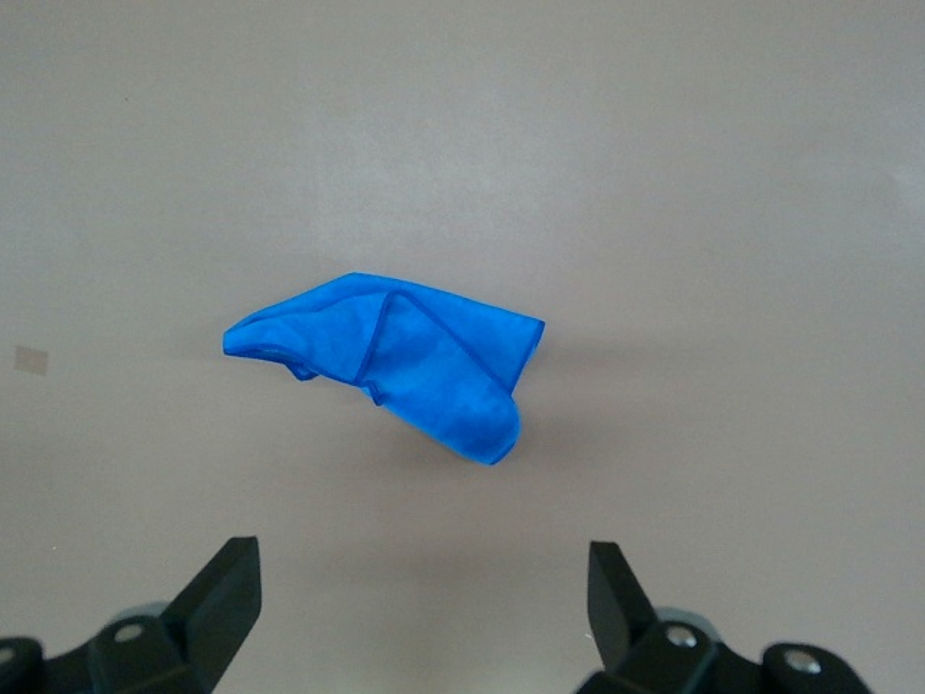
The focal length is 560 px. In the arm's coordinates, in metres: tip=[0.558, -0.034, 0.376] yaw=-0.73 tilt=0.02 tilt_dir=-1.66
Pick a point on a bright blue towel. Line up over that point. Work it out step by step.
Bright blue towel: pixel (438, 357)
Going straight down, the gripper lands at: (445, 359)
Offset right in the image ≈ -0.006 m
Offset up in the image ≈ 0.002 m
Image right, in the arm's axes = (cos(yaw), sin(yaw)) = (cos(-0.73), sin(-0.73)) = (0.745, -0.667)
Image up, in the arm's axes = (-sin(yaw), cos(yaw)) = (0.667, 0.745)
Move = offset right × image right + offset up × image up = -0.006 × (0.745, -0.667) + 0.002 × (0.667, 0.745) = (-0.003, 0.005) m
New position = tip + move = (0.558, -0.034) + (-0.003, 0.005) = (0.555, -0.029) m
Length of the move = √((-0.003)² + 0.005²) = 0.006 m
Lined up before the move (within 0.02 m)? 0.006 < 0.02, so yes
